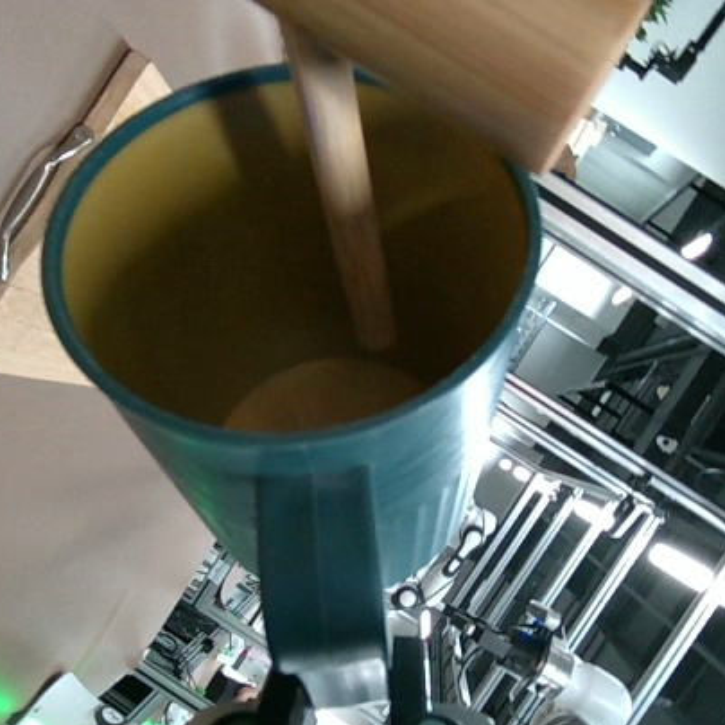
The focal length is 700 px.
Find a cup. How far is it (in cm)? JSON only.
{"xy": [327, 458], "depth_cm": 9.4}
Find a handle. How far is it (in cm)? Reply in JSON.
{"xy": [60, 157], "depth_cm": 44.3}
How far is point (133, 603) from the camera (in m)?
1.39
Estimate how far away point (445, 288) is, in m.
0.15
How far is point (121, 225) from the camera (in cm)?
12.3
